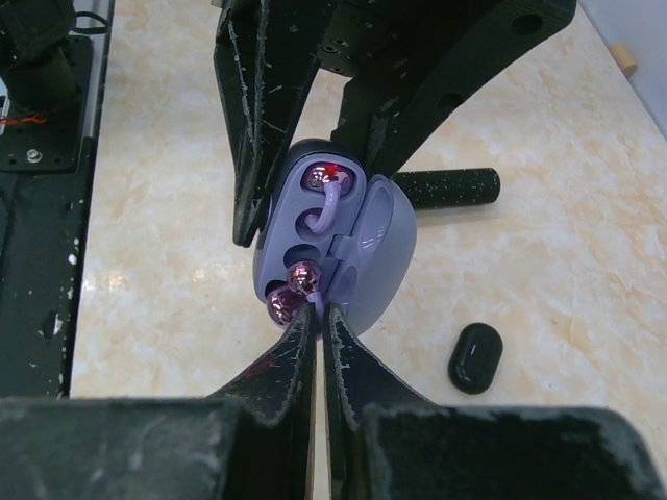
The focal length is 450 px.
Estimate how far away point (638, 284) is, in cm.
47.7
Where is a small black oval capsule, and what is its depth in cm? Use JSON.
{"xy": [475, 354], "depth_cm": 39.1}
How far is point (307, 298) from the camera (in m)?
0.153
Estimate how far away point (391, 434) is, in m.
0.032
